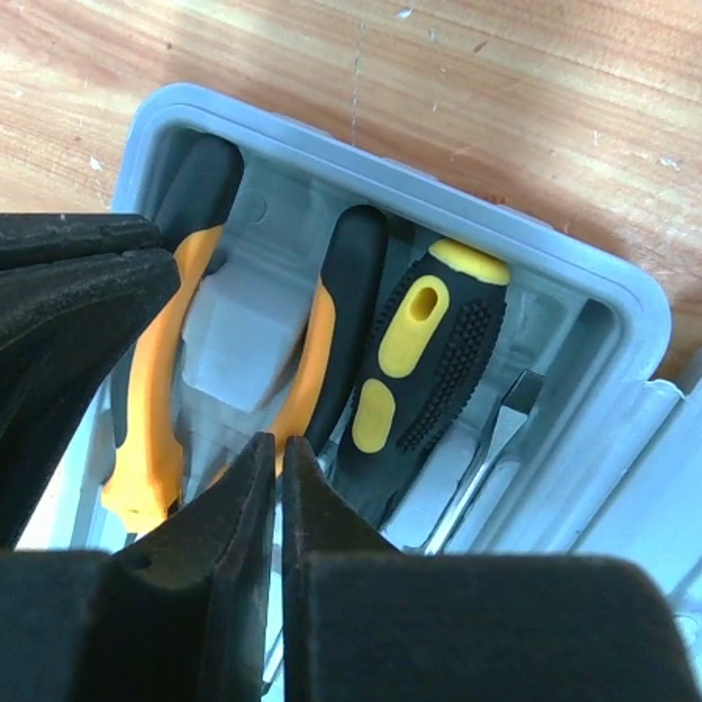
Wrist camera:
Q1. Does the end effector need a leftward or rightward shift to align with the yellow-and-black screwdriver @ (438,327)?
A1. right

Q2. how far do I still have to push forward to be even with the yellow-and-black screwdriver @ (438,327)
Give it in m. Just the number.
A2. 0.005

